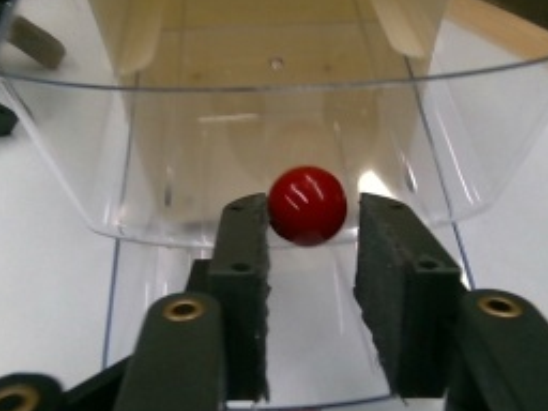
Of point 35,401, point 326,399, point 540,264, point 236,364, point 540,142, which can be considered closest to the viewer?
point 35,401

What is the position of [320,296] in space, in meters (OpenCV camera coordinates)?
(0.023, 0.045, 0.230)

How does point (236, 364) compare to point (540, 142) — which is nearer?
point (236, 364)

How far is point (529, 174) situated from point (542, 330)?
0.843 ft

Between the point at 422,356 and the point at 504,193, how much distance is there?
232 millimetres

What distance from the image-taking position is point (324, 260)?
0.803 ft

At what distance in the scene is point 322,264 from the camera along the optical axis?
0.796ft

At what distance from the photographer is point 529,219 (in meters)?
0.263

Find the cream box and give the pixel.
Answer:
[270,7]

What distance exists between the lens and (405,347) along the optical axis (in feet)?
0.255

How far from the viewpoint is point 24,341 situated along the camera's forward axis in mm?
216

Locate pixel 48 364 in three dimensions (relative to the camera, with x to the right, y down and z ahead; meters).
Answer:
(-0.101, 0.072, 0.208)

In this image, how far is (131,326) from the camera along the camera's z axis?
0.723 ft

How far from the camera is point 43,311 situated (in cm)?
22.6

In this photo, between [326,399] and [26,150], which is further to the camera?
[26,150]

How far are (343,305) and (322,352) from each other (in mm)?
27

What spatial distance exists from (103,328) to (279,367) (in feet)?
0.279

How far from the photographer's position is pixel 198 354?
0.198 feet
